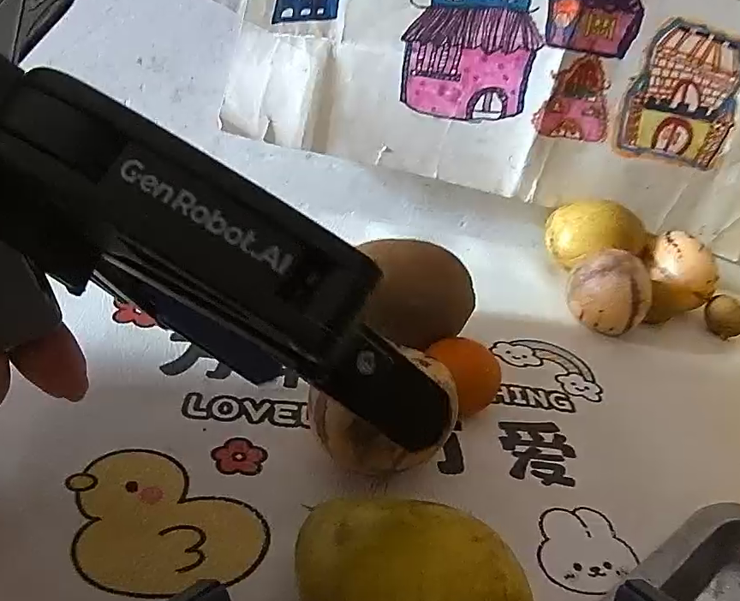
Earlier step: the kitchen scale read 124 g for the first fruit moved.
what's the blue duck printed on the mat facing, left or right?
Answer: The printed duck is yellow, not blue, and it faces left.
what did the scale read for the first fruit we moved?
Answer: It read 124 g.
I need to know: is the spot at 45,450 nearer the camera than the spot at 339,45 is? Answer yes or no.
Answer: Yes.
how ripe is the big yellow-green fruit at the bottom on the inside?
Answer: Can't tell from a photo
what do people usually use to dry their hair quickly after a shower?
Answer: A hair dryer
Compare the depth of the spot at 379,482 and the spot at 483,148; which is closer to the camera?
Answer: The spot at 379,482.
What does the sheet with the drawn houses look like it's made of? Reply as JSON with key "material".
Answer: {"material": "paper"}
